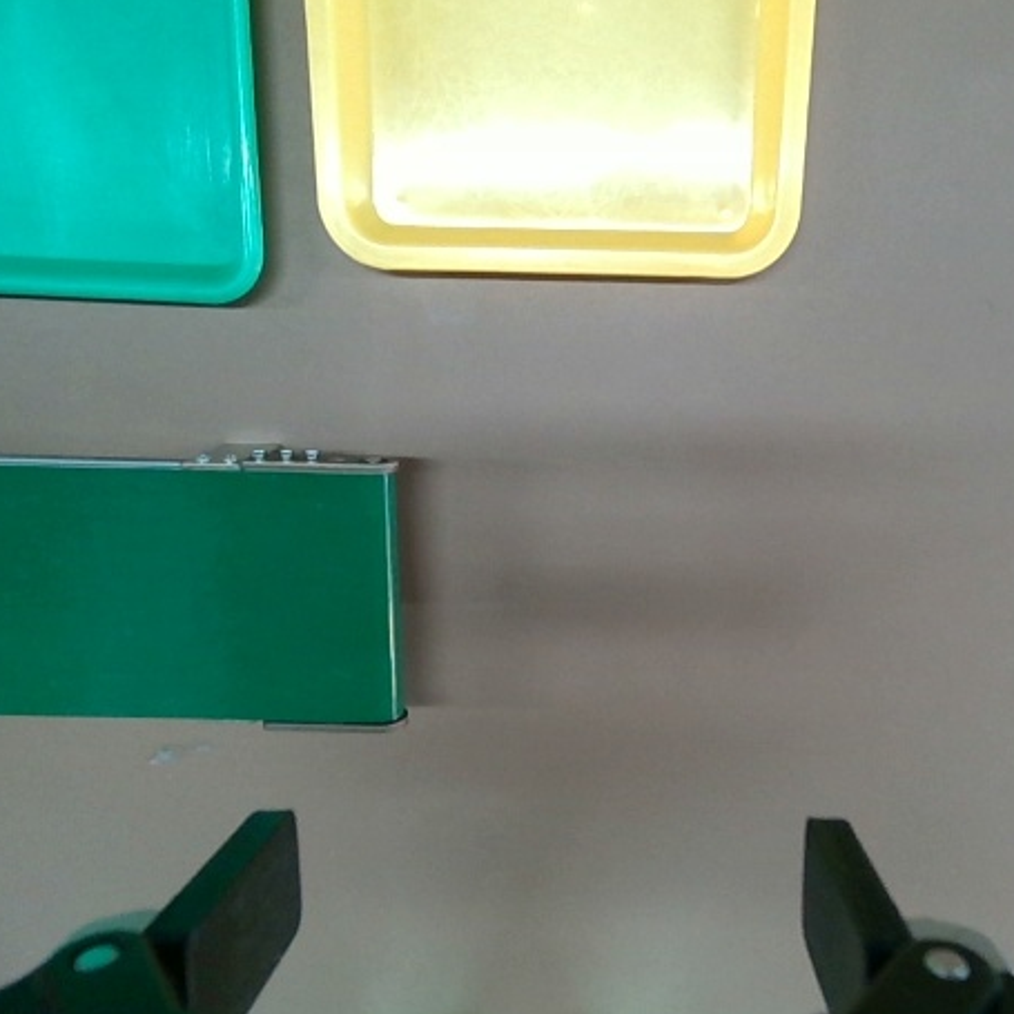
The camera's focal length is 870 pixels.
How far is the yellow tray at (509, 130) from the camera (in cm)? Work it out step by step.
Physical span ≈ 26.6 cm
Edges: (315, 132), (805, 132)
Span in pixels = 805 - 315 = 490 px
Distance from the camera = focal length · physical span / span in pixels = 870 · 26.6 / 490 = 47.2 cm
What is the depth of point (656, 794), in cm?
59.8
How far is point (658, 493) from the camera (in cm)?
54.1
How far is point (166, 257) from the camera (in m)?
0.498
